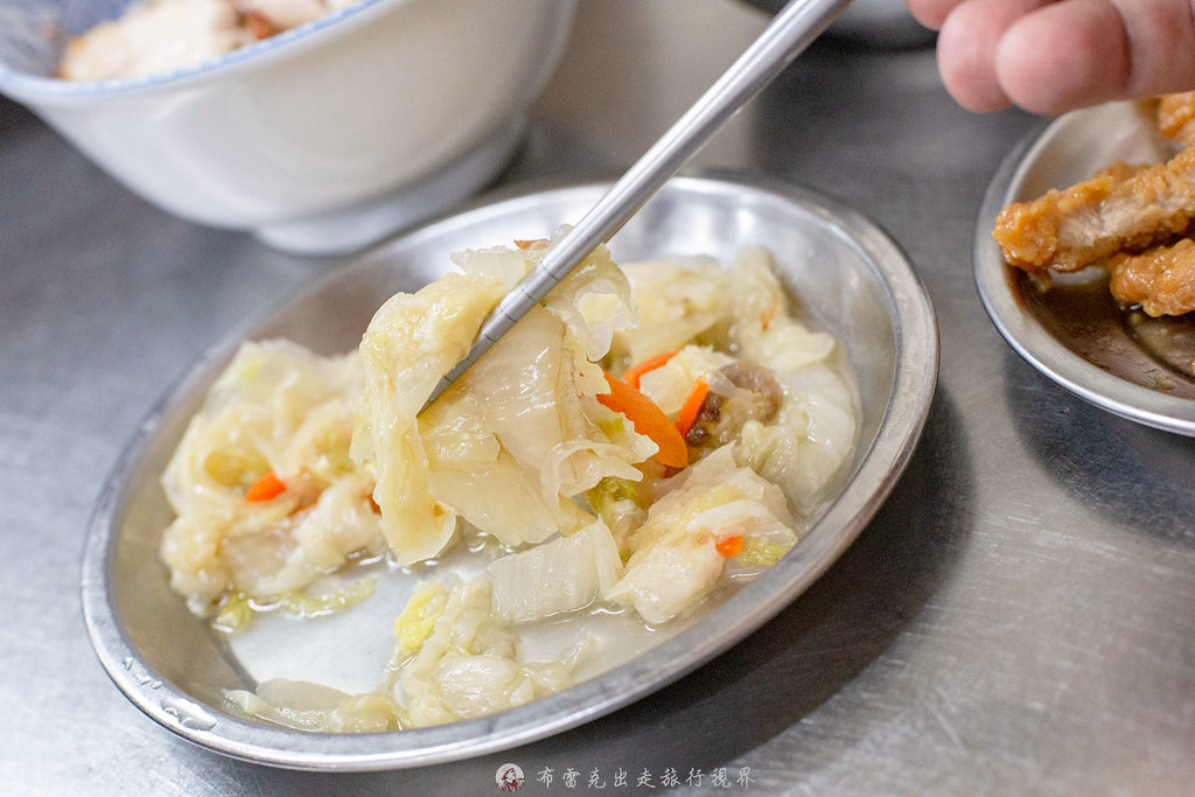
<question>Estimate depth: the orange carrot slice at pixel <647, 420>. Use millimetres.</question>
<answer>277 mm.</answer>
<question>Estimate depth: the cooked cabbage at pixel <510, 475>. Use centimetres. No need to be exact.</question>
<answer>27 cm.</answer>
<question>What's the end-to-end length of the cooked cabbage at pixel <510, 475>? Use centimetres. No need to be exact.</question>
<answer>12 cm.</answer>
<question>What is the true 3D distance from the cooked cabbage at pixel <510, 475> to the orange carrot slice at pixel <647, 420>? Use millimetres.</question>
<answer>27 mm.</answer>
